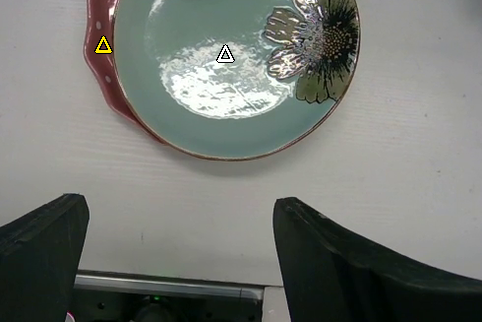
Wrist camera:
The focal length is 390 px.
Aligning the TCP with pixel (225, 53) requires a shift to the right.
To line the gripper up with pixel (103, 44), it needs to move 3 inches to the left.
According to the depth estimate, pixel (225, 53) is 12 inches from the camera.
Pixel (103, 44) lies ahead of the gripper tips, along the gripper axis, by 8 inches.
